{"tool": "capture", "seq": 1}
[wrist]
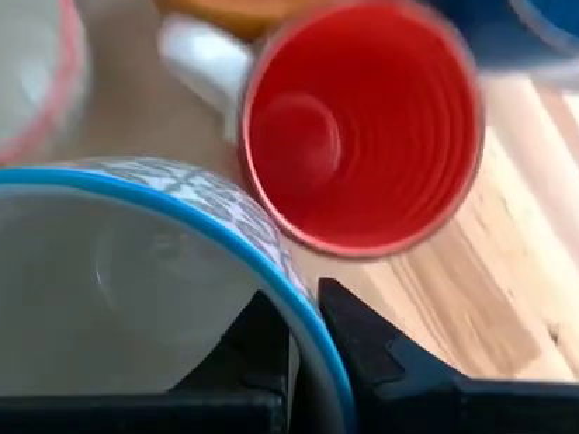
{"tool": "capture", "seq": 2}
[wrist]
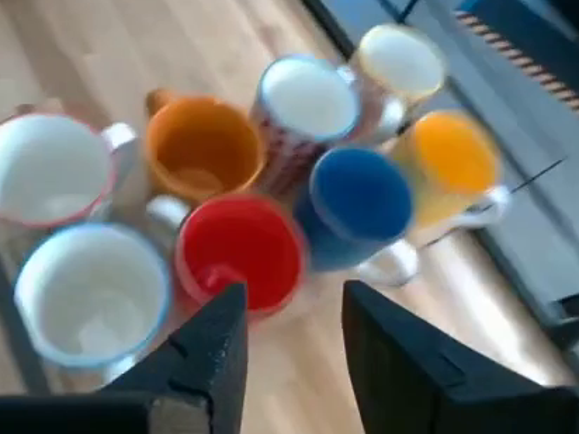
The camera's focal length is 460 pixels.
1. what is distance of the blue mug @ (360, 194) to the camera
Approx. 39.5 centimeters.
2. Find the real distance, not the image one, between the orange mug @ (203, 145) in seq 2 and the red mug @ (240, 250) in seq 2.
Approx. 11.1 centimeters.
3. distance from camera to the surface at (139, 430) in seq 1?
Approx. 3.4 centimeters.
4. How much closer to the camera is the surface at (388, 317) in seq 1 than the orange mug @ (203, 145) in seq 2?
5.8 centimeters.
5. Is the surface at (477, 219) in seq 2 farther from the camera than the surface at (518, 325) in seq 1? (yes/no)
Yes.
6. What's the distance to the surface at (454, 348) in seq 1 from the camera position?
Approx. 35.5 centimeters.
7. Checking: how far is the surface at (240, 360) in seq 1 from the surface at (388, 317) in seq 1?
Approx. 28.7 centimeters.
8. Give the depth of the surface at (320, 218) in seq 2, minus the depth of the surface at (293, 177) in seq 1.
8.9 centimeters.
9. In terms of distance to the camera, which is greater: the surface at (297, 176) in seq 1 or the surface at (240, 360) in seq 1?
The surface at (297, 176) in seq 1.
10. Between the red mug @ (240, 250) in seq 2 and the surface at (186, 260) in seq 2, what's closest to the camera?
The surface at (186, 260) in seq 2.
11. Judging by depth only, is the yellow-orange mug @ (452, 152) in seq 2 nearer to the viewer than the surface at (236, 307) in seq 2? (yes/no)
No.
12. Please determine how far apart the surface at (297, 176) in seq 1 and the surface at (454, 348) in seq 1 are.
Approx. 19.8 centimeters.
